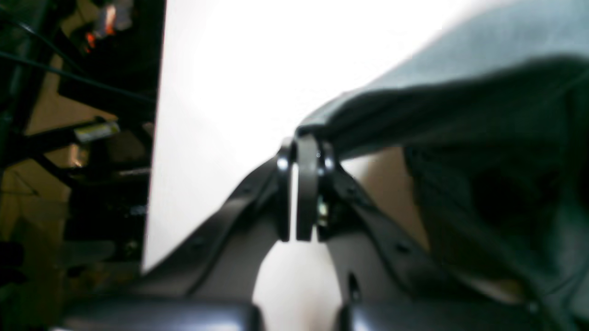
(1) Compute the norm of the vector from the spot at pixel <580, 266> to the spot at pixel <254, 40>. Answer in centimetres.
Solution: 35.0 centimetres.
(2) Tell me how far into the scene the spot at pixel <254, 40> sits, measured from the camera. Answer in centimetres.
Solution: 30.1 centimetres.
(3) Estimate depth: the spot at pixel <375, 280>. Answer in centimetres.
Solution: 6.3 centimetres.
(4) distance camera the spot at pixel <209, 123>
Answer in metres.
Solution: 0.297 metres.
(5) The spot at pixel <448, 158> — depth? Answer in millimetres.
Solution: 192 millimetres.
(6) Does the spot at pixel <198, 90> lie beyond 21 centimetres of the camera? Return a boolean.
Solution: True
